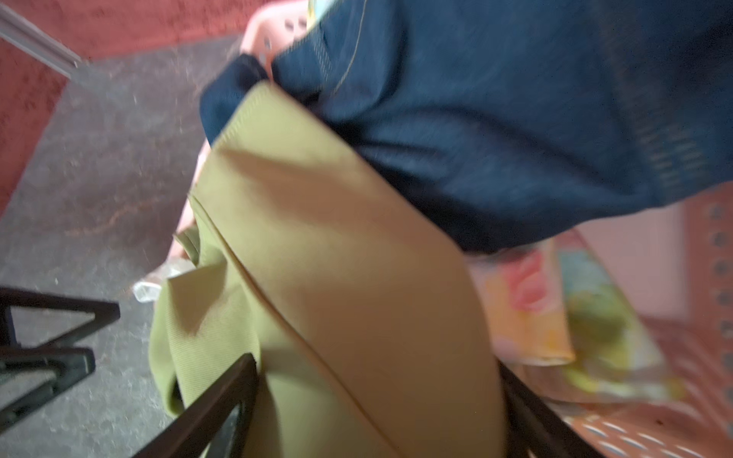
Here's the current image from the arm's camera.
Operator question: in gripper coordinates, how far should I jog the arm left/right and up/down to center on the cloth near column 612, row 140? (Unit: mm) Aligning the claw with the cloth near column 612, row 140 in the gripper's own frame takes 99 mm right and 70 mm up.
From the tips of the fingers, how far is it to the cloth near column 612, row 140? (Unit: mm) The fingertips are 129 mm from the cloth near column 612, row 140.
